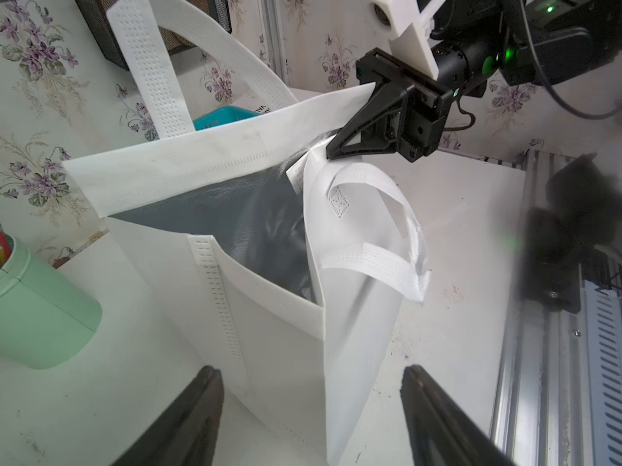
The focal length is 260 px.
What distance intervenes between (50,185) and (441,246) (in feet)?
2.359

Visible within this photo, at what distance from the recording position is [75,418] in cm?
33.2

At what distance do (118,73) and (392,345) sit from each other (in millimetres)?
682

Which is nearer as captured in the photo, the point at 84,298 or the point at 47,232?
the point at 84,298

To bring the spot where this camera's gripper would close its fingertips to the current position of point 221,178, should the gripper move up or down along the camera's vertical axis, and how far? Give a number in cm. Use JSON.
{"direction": "up", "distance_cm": 8.7}

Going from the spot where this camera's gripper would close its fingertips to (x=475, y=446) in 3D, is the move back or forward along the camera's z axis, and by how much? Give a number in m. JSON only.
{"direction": "back", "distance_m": 0.036}

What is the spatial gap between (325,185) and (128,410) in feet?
1.191

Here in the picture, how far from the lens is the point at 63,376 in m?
0.366

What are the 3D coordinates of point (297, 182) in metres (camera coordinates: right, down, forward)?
(-0.011, -0.042, 0.231)

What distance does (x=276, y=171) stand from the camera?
223mm

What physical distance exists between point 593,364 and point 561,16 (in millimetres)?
378

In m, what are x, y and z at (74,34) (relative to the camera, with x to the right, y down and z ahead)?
(-0.408, -0.321, 0.450)

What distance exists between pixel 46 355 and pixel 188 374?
196 mm

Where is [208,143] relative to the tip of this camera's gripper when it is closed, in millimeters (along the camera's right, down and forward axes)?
(-70, -106, 80)

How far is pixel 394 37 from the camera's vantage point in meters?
0.199

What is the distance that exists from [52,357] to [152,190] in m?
0.368

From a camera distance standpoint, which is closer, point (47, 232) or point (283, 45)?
point (47, 232)

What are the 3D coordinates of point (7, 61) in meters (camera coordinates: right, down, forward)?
(-0.463, -0.246, 0.400)

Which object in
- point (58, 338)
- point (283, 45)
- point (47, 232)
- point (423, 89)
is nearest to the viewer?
point (423, 89)

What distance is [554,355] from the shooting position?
341mm

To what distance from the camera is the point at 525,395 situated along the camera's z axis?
0.318 meters

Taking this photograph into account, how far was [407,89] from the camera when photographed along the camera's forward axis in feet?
0.737

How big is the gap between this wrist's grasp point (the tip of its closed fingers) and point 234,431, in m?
0.290

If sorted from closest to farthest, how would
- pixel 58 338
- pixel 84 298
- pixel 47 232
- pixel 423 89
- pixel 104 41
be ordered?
1. pixel 423 89
2. pixel 58 338
3. pixel 84 298
4. pixel 104 41
5. pixel 47 232

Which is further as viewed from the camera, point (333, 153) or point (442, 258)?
point (442, 258)

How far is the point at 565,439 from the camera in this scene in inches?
11.38

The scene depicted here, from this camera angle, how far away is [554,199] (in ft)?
1.249
